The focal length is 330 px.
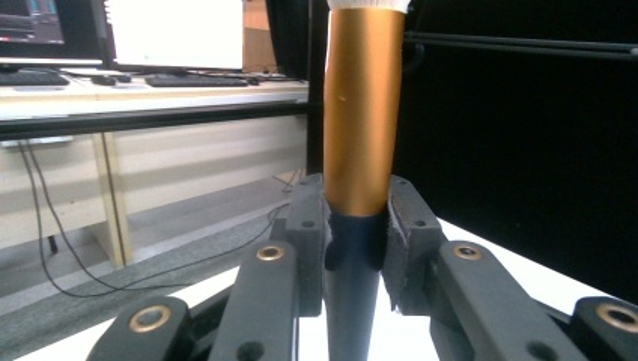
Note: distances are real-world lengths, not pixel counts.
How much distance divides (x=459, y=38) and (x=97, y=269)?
163.4 centimetres

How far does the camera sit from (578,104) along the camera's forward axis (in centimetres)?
89.3

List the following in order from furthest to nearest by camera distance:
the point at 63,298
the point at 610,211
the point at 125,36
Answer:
the point at 125,36, the point at 63,298, the point at 610,211

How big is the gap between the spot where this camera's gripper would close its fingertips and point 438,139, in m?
1.19

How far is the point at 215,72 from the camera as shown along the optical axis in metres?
1.70

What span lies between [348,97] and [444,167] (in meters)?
1.23

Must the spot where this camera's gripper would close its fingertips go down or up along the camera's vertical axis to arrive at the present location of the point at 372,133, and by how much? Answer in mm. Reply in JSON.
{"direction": "up", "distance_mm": 20}

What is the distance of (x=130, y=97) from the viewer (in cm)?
112.5

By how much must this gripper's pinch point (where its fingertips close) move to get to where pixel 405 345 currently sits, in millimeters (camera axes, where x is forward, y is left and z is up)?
(238, -83, -171)

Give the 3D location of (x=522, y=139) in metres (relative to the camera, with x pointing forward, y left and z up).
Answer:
(1.008, -0.631, 0.129)

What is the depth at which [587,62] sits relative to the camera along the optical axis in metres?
0.87

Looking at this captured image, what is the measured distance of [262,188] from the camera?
2.19 m

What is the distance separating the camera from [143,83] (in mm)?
1334

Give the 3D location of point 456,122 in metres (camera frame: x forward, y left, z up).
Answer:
(1.152, -0.484, 0.205)

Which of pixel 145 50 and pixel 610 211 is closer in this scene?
pixel 610 211

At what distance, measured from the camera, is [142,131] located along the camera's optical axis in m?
1.24

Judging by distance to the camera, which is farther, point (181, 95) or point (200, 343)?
point (181, 95)

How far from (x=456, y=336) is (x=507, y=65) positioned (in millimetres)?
1166

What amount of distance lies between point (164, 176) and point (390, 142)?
145.1cm

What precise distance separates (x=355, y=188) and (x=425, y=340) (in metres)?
0.34

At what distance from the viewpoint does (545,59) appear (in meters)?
0.94

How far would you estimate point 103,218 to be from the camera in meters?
1.24

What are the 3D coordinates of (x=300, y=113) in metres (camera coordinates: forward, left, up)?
(1.280, 0.077, 0.263)

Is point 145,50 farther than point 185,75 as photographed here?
No

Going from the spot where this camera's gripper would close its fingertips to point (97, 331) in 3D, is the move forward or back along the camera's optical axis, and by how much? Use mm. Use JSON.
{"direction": "forward", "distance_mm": 238}

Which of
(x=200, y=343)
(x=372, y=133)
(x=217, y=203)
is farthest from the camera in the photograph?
(x=217, y=203)

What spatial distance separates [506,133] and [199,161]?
3.996 feet
